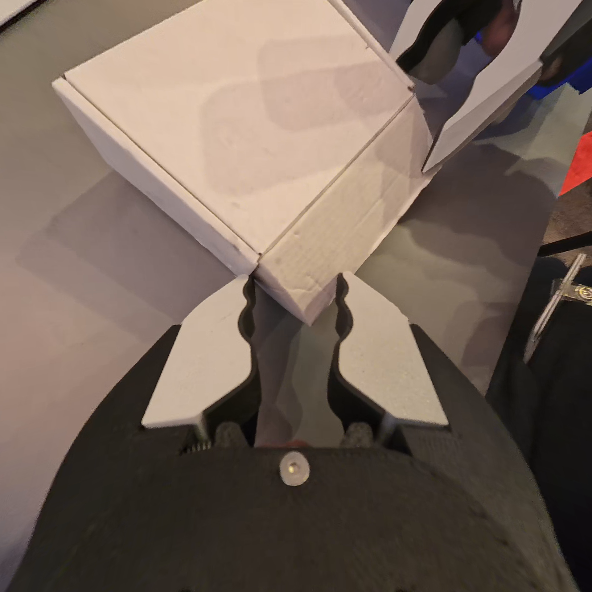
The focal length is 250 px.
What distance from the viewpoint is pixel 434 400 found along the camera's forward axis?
0.065m

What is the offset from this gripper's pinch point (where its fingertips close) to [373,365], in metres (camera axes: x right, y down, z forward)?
(0.023, 0.032, -0.068)

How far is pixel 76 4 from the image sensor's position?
164mm

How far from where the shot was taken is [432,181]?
0.218 meters

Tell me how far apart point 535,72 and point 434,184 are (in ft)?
0.308

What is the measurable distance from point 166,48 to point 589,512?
34.3 centimetres

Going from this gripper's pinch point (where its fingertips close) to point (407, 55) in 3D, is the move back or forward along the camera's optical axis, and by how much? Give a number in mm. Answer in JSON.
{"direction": "forward", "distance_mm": 19}

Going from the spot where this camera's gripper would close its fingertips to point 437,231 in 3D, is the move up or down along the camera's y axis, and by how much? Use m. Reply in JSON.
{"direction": "up", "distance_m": 0.045}

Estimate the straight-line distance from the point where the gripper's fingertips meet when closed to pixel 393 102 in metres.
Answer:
0.121

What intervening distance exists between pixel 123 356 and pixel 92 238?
0.072 metres

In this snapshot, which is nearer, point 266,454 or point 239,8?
point 266,454

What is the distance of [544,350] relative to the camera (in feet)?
0.673

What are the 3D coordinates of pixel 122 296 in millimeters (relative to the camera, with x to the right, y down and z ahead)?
(-102, 0, 146)

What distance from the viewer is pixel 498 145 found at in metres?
0.245

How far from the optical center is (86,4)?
0.543ft

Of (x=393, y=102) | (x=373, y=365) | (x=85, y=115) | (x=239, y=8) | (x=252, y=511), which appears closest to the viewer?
(x=252, y=511)

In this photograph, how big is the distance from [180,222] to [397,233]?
16.0 centimetres

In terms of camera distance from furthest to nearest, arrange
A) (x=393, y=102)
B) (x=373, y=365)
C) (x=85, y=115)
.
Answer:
(x=393, y=102) > (x=85, y=115) > (x=373, y=365)

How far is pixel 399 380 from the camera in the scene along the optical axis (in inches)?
2.77

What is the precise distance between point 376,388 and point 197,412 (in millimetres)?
47

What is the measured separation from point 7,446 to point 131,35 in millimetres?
259

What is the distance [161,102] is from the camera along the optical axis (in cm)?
10.9

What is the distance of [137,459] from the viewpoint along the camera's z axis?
5.4 centimetres

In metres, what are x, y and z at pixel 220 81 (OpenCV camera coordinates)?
(-0.036, -0.102, 0.118)

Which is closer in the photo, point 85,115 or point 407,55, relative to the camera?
point 85,115

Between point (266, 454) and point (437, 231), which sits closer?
point (266, 454)

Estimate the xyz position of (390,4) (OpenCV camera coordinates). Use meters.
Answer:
(0.090, -0.277, 0.236)
